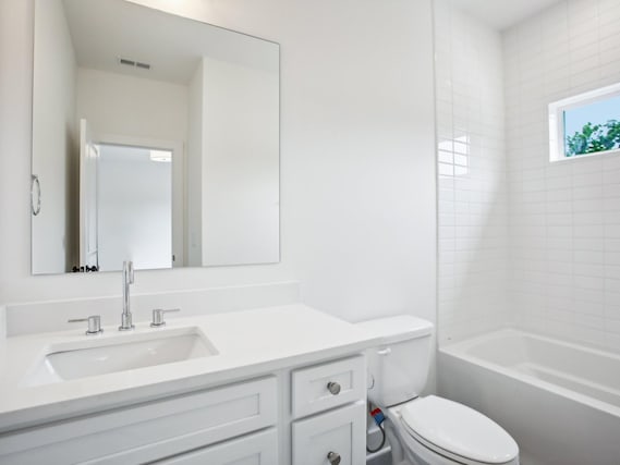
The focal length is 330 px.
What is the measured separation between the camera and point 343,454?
1.02 m

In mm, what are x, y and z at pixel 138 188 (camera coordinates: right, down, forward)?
(-650, -165, 1232)

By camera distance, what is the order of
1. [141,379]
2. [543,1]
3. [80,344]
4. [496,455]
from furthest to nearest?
[543,1] → [496,455] → [80,344] → [141,379]

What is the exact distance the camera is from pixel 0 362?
0.83 meters

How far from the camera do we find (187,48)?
134 cm

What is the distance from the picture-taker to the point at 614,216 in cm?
204

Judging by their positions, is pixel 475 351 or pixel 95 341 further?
pixel 475 351

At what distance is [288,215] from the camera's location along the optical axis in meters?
1.55

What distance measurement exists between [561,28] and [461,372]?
2.31m

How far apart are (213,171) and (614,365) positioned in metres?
2.44

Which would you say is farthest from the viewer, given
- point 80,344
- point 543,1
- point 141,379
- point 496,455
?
point 543,1

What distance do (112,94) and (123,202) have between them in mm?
395

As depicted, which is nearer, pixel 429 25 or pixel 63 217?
pixel 63 217

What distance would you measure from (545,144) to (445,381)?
5.67 ft

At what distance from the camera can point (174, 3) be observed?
131 cm

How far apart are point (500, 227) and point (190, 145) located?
2240mm

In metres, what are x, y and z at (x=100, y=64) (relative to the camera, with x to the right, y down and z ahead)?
(-0.77, -0.61, 1.18)

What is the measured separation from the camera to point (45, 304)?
1.06m

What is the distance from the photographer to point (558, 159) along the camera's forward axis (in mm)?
2316

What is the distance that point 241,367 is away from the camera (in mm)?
819

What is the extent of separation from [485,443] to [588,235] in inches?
63.4

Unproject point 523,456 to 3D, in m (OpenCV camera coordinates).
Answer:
(1.04, 1.09, 1.67)

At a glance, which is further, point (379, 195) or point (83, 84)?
point (379, 195)
